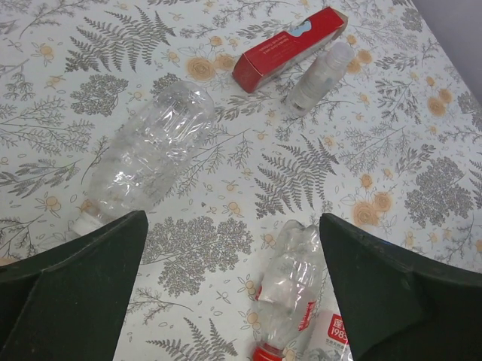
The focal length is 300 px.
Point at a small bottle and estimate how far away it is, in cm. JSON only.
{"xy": [290, 289], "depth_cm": 31.1}
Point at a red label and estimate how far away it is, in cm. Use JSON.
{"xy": [337, 332], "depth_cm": 30.4}
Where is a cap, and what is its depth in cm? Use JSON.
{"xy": [87, 223], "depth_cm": 28.2}
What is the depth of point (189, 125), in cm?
34.5
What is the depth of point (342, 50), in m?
0.337
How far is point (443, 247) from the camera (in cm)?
44.1
